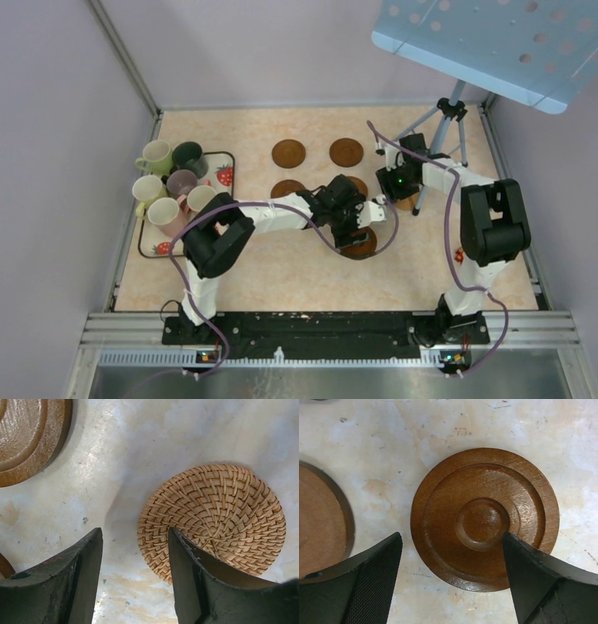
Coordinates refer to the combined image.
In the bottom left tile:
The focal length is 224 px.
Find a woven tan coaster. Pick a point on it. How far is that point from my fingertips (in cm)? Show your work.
Where the fingertips would meet: pixel (135, 532), depth ≈ 14.9 cm
Woven tan coaster: pixel (213, 517), depth ≈ 14.4 cm
Forward = object depth - fingertip depth = 14.4 - 14.9 = -0.5 cm
Right of the fingertips ≈ 5.1 cm
Down from the fingertips ≈ -1.0 cm
Straight-line distance = √(forward² + right² + down²) = √((-0.5)² + 5.1² + (-1.0)²) = 5.2 cm
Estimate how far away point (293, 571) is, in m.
0.164
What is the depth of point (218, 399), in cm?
12.2
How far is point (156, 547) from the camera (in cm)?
15.7
